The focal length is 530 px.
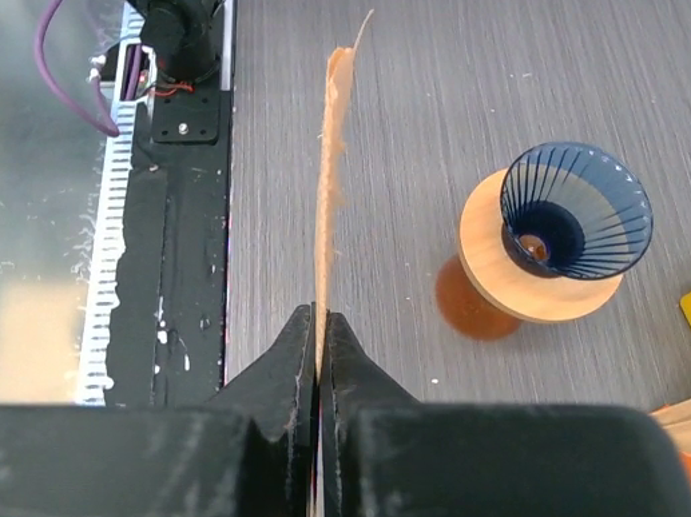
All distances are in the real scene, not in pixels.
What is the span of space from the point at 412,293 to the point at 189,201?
241mm

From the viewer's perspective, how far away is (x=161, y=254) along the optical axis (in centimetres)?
50.3

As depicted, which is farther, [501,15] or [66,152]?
[501,15]

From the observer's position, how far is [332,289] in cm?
50.3

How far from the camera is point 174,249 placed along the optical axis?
507 mm

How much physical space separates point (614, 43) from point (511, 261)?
1.366 feet

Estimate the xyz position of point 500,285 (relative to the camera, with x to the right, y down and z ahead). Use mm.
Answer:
(106, 18, 363)

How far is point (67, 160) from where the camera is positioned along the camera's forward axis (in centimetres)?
53.3

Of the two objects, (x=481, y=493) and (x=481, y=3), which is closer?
(x=481, y=493)

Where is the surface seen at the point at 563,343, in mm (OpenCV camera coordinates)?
(205, 81, 497)

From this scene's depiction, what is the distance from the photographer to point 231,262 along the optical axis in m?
0.507

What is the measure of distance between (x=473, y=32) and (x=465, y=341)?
0.370 meters

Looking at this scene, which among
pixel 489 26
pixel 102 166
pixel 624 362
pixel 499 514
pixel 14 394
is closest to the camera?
pixel 499 514

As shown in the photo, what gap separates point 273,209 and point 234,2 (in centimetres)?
28.0

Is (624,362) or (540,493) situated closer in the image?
(540,493)

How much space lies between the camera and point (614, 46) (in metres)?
0.625

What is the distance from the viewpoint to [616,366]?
492 millimetres

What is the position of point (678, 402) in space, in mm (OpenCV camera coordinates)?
(303, 132, 483)

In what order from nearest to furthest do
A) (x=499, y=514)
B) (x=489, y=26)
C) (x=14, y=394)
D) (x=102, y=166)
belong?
(x=499, y=514)
(x=14, y=394)
(x=102, y=166)
(x=489, y=26)

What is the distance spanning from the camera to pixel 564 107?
591 mm

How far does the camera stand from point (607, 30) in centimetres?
63.3

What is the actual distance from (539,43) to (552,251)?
0.344 meters

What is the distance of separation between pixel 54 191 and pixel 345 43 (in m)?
0.358
